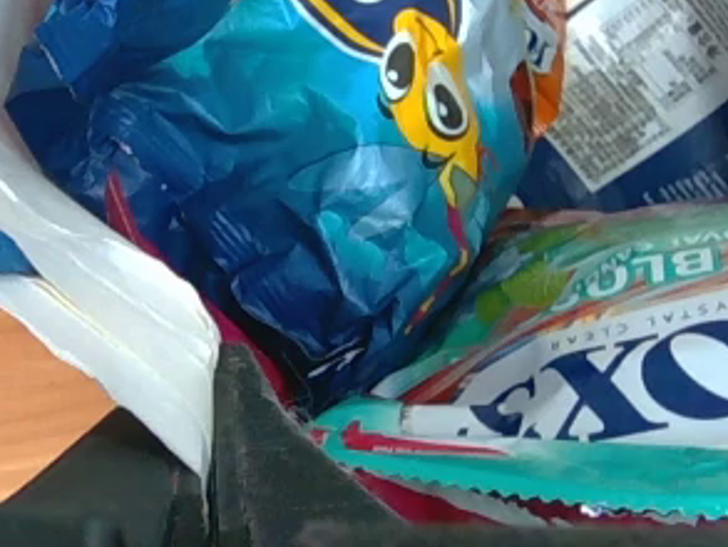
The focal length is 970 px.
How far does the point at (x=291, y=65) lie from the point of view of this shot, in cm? 19.9 centimeters
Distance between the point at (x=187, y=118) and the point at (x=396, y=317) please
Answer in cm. 6.1 centimeters
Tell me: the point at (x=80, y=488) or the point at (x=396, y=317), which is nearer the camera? the point at (x=80, y=488)
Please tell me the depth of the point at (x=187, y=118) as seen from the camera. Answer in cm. 19.3 centimeters
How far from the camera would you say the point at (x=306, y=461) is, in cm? 9.6 centimeters
